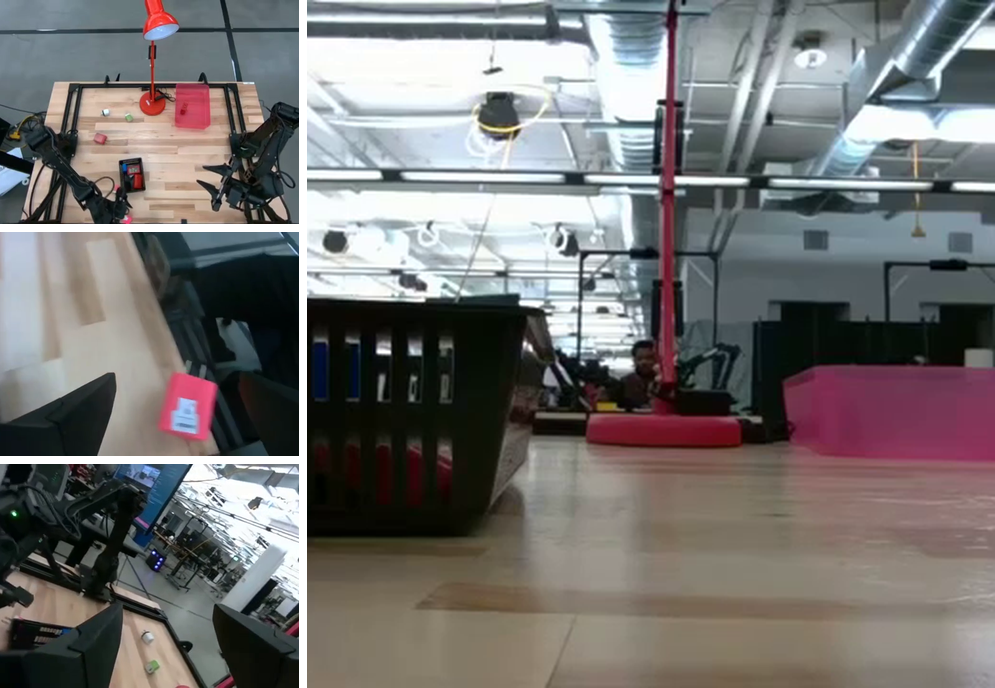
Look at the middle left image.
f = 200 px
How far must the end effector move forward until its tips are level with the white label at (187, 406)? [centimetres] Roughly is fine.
2 centimetres
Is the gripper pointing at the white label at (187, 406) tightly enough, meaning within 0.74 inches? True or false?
false
